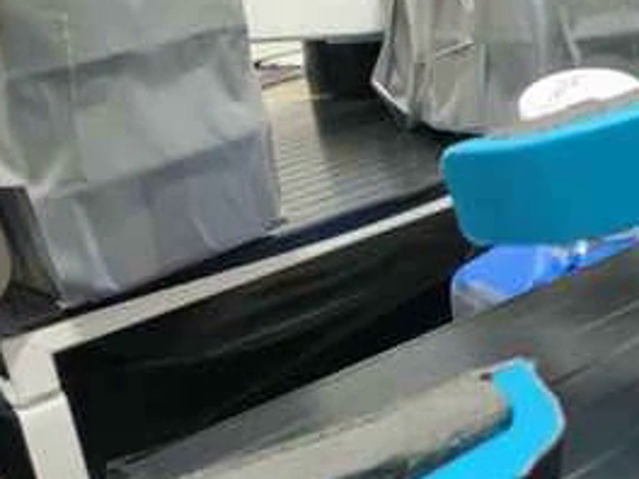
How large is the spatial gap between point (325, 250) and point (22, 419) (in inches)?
4.64

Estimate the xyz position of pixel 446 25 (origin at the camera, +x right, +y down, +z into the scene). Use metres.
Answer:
(0.055, -0.093, 0.456)

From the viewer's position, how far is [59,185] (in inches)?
12.76

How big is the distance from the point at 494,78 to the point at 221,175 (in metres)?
0.144

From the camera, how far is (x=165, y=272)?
13.60 inches

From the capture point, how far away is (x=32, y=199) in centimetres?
32.1

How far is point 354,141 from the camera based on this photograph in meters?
0.522

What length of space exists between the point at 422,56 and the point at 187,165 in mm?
173

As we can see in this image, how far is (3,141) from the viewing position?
316 mm

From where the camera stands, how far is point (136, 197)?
13.28 inches

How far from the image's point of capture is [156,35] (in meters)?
0.336

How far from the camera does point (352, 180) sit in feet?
1.447

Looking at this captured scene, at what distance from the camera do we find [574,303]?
260 mm

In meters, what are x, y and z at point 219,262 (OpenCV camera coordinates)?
(-0.034, 0.008, 0.360)

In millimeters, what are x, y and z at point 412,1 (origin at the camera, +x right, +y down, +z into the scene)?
(43, -109, 484)
